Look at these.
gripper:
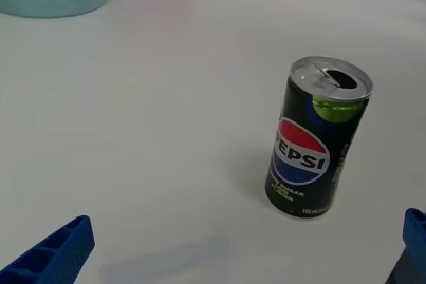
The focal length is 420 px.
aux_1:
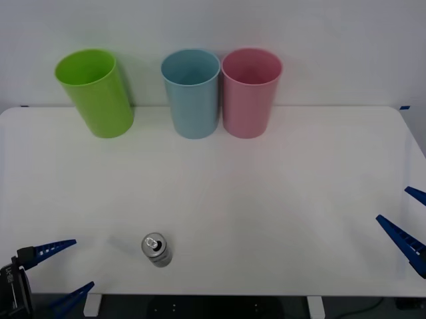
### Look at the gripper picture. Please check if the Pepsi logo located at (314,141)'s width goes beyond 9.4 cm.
no

